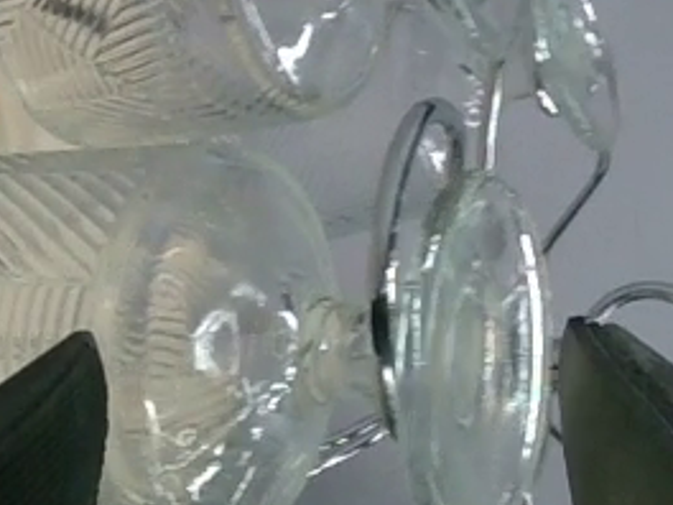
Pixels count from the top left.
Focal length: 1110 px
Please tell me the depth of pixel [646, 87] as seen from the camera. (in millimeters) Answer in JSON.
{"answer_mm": 740}
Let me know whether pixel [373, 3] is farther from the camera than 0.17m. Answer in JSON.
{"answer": true}
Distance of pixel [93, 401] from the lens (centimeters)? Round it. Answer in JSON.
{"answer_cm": 14}
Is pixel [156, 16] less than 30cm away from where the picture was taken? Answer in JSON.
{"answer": true}
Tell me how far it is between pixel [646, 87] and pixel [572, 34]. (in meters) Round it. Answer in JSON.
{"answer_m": 0.45}
